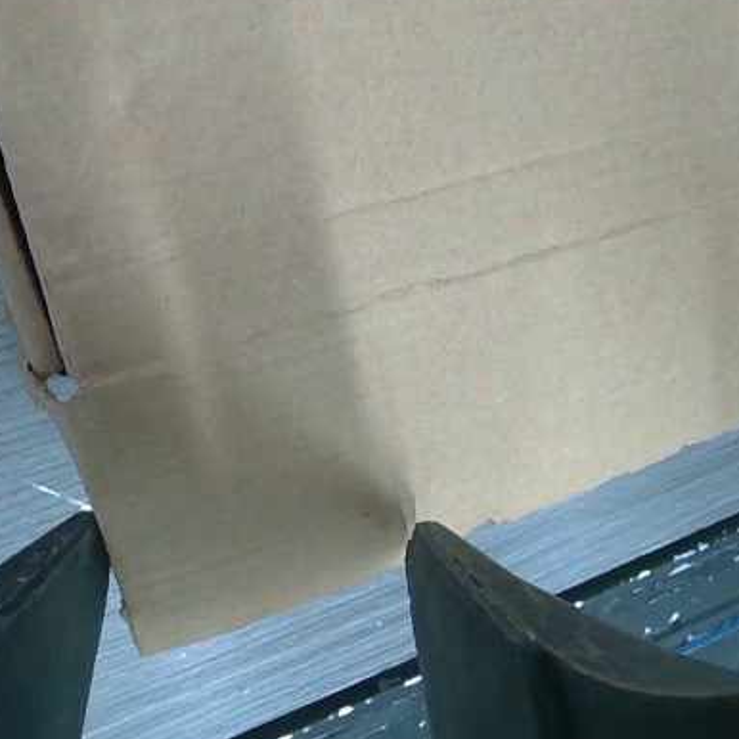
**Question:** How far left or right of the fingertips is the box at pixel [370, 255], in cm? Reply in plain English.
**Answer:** For the fingers to line up with the box at pixel [370, 255], the hand should shift 2.1cm right.

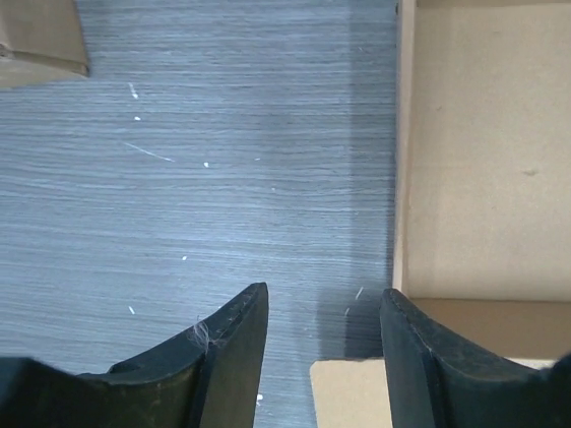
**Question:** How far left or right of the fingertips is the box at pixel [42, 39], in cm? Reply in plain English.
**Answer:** For the fingers to line up with the box at pixel [42, 39], the hand should shift 15.9cm left.

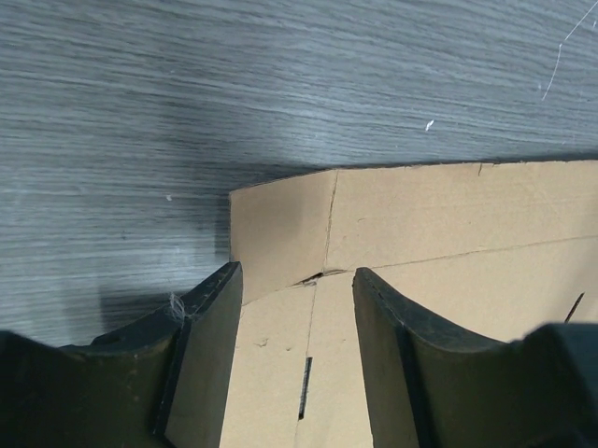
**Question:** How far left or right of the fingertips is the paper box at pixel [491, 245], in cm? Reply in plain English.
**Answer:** For the fingers to line up with the paper box at pixel [491, 245], the hand should shift 13.3cm right.

